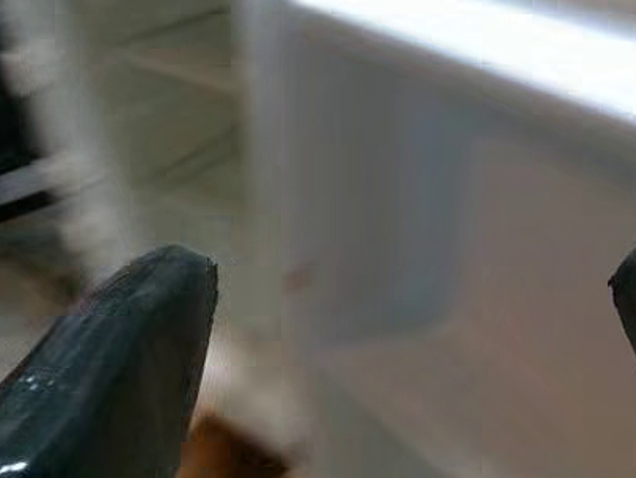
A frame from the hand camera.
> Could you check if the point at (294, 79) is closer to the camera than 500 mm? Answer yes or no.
yes
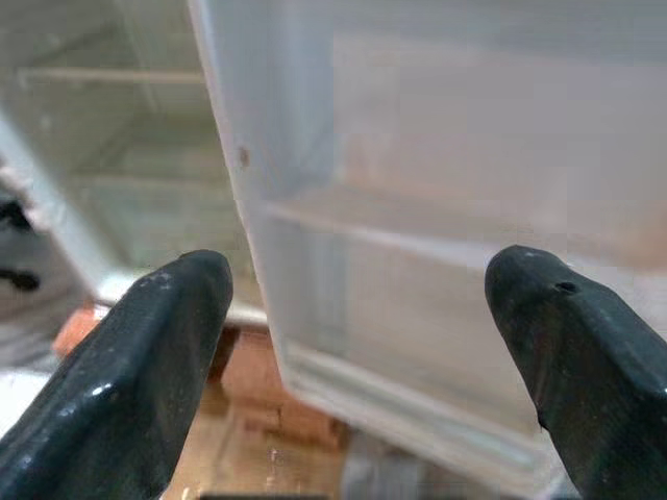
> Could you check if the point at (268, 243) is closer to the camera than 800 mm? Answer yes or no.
yes
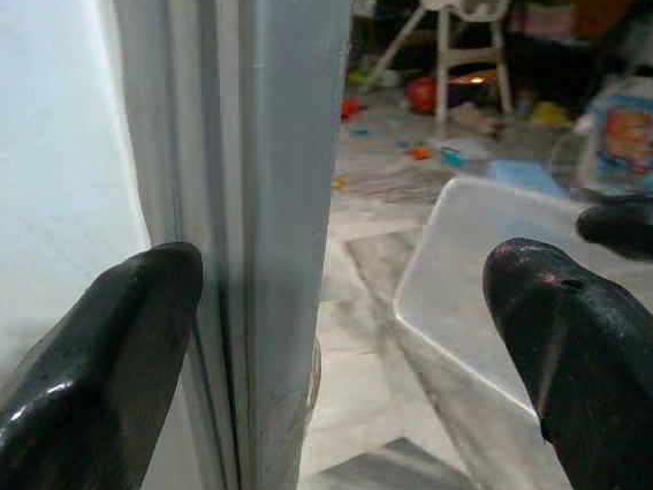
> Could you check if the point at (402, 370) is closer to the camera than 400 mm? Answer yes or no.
no
